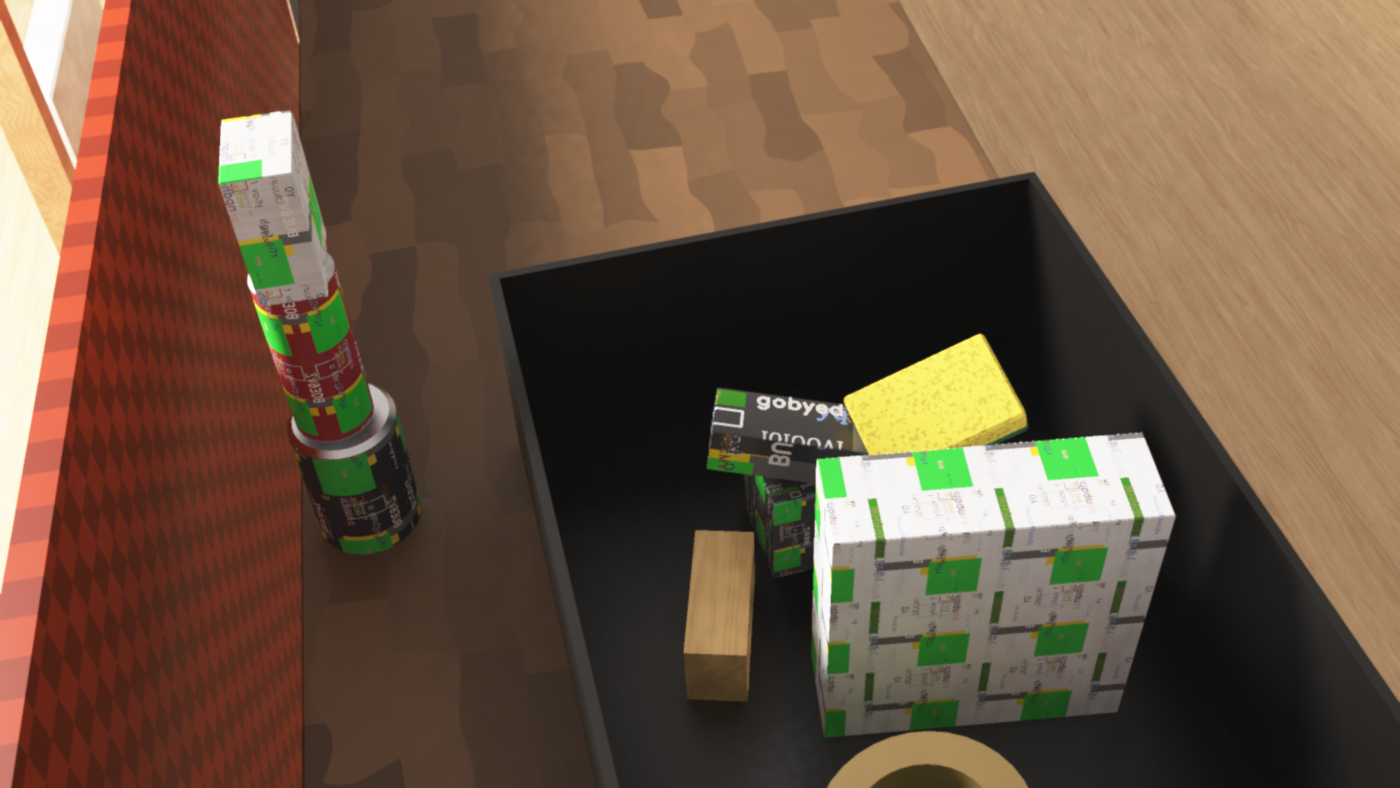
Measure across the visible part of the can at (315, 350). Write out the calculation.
True span ≈ 5.2 cm
Edges: (275, 363), (355, 339)
Apparent span = sqrt((355 - 275)^2 + (363 - 339)^2) = 84 px
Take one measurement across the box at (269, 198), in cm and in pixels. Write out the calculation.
True span ≈ 11.0 cm
Edges: (246, 117), (298, 300)
Apparent span = sqrt((298 - 246)^2 + (300 - 117)^2) = 190 px
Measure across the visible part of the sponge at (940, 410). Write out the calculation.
True span ≈ 9.7 cm
Edges: (865, 446), (1007, 380)
Apparent span = sqrt((1007 - 865)^2 + (446 - 380)^2) = 157 px
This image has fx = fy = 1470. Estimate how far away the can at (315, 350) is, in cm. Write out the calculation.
Distance = focal length * true span / apparent span = 1470 * 5.2 / 84 = 91.0 cm
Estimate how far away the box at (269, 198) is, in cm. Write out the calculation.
Distance = focal length * true span / apparent span = 1470 * 11.0 / 190 = 85.1 cm
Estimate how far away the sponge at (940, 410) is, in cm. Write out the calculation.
Distance = focal length * true span / apparent span = 1470 * 9.7 / 157 = 90.8 cm
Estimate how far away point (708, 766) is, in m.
0.924
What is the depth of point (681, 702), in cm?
95.8
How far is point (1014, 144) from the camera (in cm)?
239.6
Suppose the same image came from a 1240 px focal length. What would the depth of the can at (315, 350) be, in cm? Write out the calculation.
Distance = focal length * true span / apparent span = 1240 * 5.2 / 84 = 76.8 cm
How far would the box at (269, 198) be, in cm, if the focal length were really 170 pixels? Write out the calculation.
Distance = focal length * true span / apparent span = 170 * 11.0 / 190 = 9.8 cm
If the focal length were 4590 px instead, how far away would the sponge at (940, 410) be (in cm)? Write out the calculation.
Distance = focal length * true span / apparent span = 4590 * 9.7 / 157 = 283.6 cm
